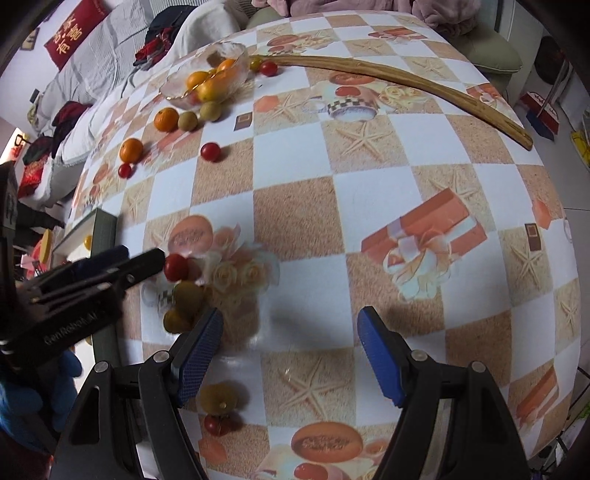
Estimate the distance from the camera to the yellow fruit at (x=220, y=398). Answer in mm. Leave out the unit. 131
depth of the red tomato at (x=218, y=424)
Answer in mm. Leave out the unit. 128
What's the camera depth reading for the spot at pixel (x=205, y=327) (mm)? Leave out the unit. 95
Which sits closer to the camera, the spot at pixel (x=299, y=259) or the spot at pixel (x=264, y=87), in this frame? spot at pixel (x=299, y=259)
Camera-to-spot at pixel (x=207, y=275) range (mm)? Leave out the unit. 177
Which object, the spot at pixel (x=253, y=131) or the spot at pixel (x=260, y=248), has more distance to the camera? spot at pixel (x=253, y=131)
